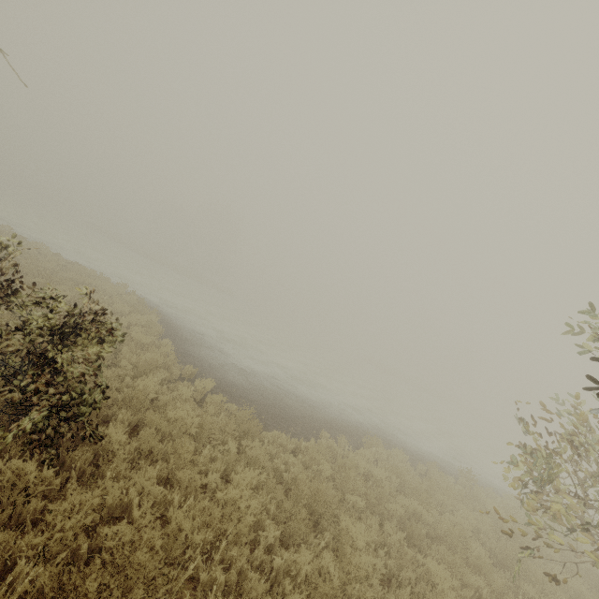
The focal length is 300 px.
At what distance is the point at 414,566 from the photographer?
5656 millimetres

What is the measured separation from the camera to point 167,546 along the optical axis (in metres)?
3.94

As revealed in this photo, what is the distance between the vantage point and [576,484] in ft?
17.9

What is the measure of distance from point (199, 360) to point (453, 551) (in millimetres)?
9959

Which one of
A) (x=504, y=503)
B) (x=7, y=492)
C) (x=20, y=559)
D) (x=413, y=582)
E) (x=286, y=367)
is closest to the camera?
(x=20, y=559)

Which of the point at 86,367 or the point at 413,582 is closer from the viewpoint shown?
the point at 86,367

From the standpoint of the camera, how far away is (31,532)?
10.7 ft

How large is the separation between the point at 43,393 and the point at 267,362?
14442 mm

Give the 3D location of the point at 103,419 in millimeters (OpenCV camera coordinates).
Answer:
(-3938, 2416, 6016)

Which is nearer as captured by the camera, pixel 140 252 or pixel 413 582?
pixel 413 582

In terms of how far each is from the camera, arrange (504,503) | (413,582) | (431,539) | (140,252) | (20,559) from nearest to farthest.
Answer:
(20,559) → (413,582) → (431,539) → (504,503) → (140,252)

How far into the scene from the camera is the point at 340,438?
34.3ft

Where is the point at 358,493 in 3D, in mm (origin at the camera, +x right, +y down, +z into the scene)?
(1424, 4653, 7176)

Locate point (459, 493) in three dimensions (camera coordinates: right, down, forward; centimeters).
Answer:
(501, 609, 940)

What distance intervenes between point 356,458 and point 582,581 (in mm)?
6086

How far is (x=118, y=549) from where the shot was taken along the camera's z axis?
3.44 meters

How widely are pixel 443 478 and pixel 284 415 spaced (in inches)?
233

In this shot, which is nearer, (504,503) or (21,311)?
(21,311)

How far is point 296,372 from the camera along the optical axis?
1969 cm
